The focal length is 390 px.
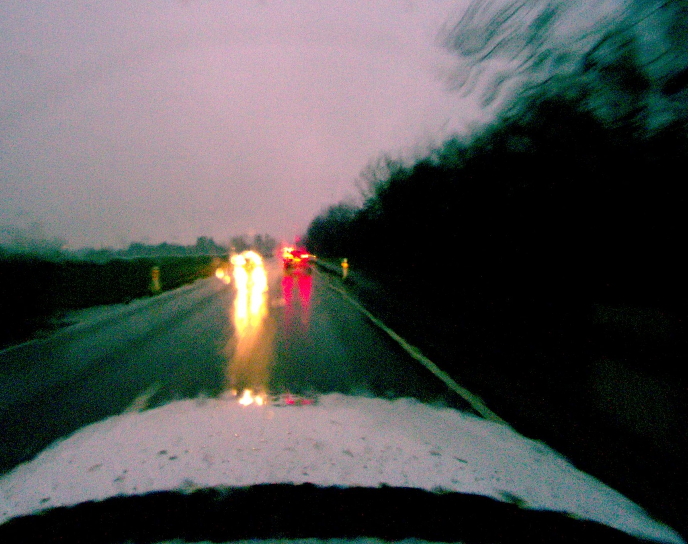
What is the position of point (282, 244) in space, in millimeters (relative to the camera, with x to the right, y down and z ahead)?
(-3946, -1713, 24393)

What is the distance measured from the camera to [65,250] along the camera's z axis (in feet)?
43.8

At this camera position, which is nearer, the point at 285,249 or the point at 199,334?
the point at 199,334

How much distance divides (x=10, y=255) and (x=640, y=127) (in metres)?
17.8

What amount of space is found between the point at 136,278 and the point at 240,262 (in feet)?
32.3

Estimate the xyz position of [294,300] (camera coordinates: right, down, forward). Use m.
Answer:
(-3.17, 1.72, 24.30)

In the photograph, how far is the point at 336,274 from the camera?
66.9ft

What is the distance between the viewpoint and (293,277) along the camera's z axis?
2460 centimetres

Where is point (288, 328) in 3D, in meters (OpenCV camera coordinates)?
(-1.08, 1.06, 7.45)

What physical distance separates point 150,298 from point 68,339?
6069 mm

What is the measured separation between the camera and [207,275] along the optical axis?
2632cm

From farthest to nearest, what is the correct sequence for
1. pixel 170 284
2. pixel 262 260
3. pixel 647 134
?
pixel 262 260 > pixel 170 284 > pixel 647 134

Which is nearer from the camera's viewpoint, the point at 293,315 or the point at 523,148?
the point at 293,315

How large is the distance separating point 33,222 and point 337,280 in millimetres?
13326

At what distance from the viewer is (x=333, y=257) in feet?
66.9

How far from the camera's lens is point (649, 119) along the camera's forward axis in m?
9.12

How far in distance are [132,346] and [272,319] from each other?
10.1ft

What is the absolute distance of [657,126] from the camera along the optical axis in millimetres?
8777

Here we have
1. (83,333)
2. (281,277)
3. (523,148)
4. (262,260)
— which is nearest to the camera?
(83,333)

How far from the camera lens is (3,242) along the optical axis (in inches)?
471

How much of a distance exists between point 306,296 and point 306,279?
1082mm

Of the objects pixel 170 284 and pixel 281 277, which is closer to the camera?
pixel 170 284

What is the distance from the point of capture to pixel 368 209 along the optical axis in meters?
33.9
